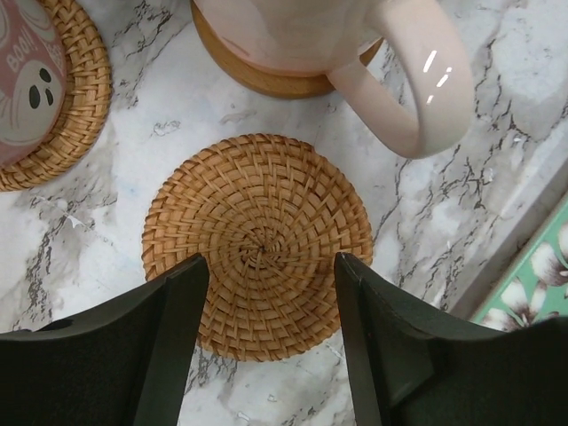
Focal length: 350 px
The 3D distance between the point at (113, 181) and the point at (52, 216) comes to 0.03 m.
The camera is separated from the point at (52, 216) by 0.16 m.
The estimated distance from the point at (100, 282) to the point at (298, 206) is 0.10 m.
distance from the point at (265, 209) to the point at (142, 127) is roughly 0.07 m
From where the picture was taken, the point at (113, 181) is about 0.16 m away.
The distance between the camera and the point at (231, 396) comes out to 0.17 m.
